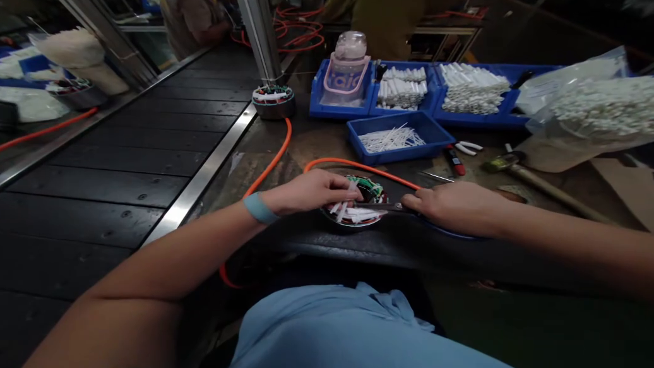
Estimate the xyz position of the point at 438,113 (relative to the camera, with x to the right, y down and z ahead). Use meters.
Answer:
(0.273, -0.233, 0.502)

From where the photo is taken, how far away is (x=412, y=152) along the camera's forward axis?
43.2cm

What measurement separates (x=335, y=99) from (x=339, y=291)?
0.626 m

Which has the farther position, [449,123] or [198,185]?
[449,123]

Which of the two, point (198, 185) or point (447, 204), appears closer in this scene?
point (447, 204)

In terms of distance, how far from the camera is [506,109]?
491mm

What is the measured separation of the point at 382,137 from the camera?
498 mm

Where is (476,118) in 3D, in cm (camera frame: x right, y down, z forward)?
(36.9, -21.5, 50.9)

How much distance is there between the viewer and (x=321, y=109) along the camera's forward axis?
52.7 centimetres

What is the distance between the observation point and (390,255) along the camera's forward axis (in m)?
0.343

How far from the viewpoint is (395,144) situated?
0.488 metres

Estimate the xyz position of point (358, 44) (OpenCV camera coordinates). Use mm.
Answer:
(67, -411, 438)

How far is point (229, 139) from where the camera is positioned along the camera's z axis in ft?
1.695

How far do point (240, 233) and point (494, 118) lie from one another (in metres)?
0.650

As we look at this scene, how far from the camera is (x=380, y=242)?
0.352 metres

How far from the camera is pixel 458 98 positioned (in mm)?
477

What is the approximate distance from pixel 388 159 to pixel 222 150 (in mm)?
410

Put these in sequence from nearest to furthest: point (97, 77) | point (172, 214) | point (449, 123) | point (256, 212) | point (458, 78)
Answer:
point (256, 212) < point (172, 214) < point (458, 78) < point (449, 123) < point (97, 77)

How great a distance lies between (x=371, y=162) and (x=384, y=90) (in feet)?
0.943

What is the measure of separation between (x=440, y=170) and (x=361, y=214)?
0.271 m

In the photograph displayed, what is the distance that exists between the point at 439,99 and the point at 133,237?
765 millimetres

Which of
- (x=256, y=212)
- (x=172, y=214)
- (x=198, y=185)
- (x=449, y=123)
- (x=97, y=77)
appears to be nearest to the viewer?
(x=256, y=212)
